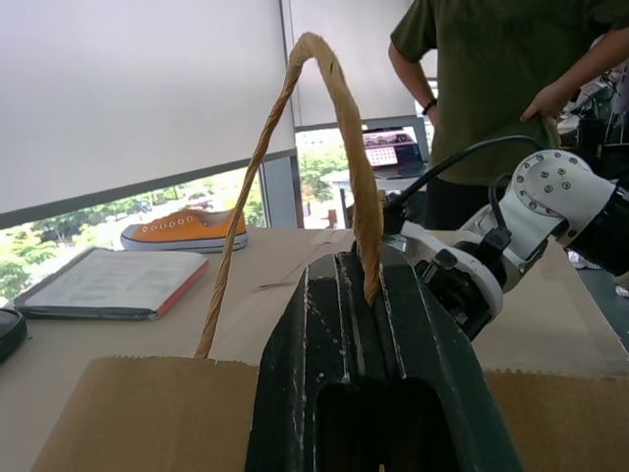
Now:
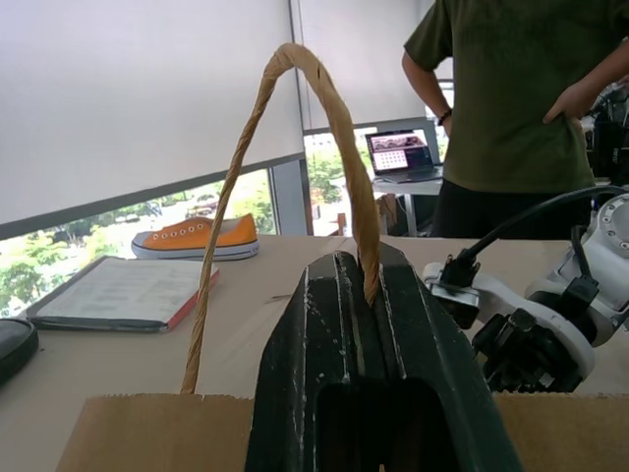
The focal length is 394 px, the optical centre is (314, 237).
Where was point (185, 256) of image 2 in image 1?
[174, 247]
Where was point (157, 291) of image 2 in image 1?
[146, 280]
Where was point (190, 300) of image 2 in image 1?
[178, 289]
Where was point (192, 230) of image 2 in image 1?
[181, 223]
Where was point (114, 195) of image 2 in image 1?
[103, 189]
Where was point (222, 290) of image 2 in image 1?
[211, 280]
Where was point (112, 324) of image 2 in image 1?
[101, 313]
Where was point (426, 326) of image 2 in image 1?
on the gripper
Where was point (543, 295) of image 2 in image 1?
moved
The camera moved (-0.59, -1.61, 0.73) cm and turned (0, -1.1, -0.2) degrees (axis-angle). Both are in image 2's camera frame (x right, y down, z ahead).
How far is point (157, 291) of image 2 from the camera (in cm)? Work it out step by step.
In image 1: (146, 280)
Lens distortion: small
Corrected for the turn = (146, 280) rotated by (0, 1.1, 0.2) degrees = (155, 279)
Disparity in y = 279 - 291 = -12 px
Pixels from centre = 279 - 237 = 42 px
Depth = (focal length × move down - pixels from centre × move ahead) / disparity = (394 × (-1.61) - 42 × 0.73) / (-12) = (-634.34 - 30.66) / (-12) = -665 / (-12) = 55.4 cm
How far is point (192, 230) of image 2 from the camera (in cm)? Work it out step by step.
In image 1: (181, 223)
Lens distortion: small
Corrected for the turn = (181, 223) rotated by (0, 1.1, 0.2) degrees = (189, 223)
Disparity in y = 223 - 230 = -7 px, too small to triangulate
Estimated depth ≈ 75.0 cm
